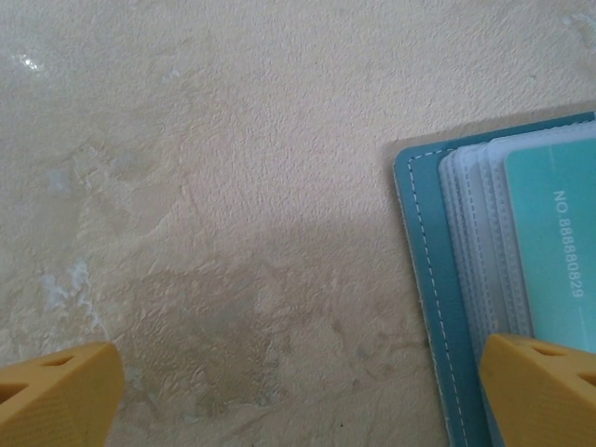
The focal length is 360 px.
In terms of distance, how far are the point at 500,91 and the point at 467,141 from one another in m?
0.020

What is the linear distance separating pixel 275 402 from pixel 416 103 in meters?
0.096

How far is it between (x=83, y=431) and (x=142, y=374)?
22 millimetres

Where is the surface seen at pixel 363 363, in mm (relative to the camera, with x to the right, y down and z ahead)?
(20, 40, 103)

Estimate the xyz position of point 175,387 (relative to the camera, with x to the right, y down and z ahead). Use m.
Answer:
(-0.034, 0.047, 0.102)

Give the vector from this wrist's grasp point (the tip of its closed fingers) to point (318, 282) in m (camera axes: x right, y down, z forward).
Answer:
(0.006, -0.017, 0.010)

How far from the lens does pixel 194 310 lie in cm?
10.3

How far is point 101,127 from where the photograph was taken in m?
0.106

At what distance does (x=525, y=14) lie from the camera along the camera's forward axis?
109mm

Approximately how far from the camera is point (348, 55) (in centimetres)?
10.8

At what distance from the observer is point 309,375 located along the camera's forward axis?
0.336 ft

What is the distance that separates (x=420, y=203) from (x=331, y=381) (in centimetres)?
5.6

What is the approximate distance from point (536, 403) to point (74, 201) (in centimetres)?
12.4

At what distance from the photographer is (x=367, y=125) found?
0.107 meters

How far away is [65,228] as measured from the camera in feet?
0.342

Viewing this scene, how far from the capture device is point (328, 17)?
108mm

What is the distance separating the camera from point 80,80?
0.350ft

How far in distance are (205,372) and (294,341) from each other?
27 mm

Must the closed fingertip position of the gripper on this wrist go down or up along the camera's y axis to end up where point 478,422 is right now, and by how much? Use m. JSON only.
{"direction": "down", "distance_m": 0.020}

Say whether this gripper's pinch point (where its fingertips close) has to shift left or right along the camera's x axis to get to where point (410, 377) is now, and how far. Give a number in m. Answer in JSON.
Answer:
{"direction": "right", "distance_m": 0.032}

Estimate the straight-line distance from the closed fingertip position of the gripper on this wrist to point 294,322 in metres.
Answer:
0.011

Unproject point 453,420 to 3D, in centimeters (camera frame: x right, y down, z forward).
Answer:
(4.3, 5.4, 9.8)
